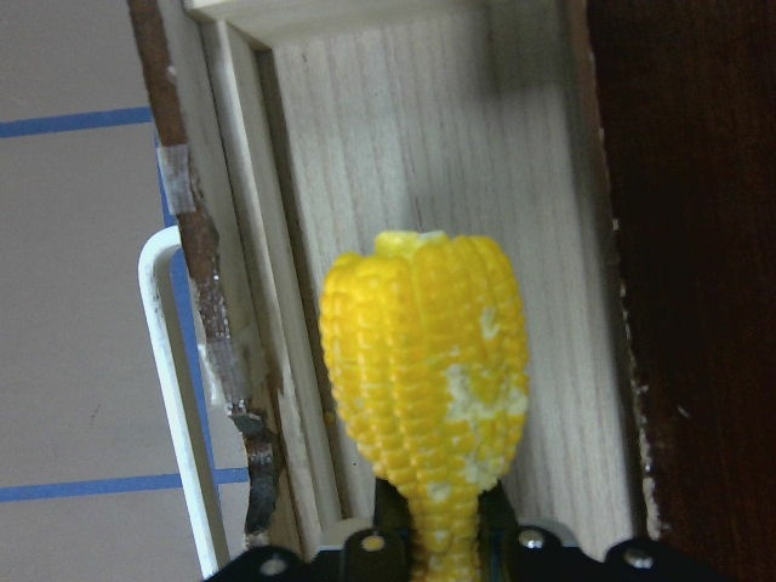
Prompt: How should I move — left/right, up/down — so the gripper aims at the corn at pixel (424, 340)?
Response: left: 0.2 inches and up: 2.0 inches

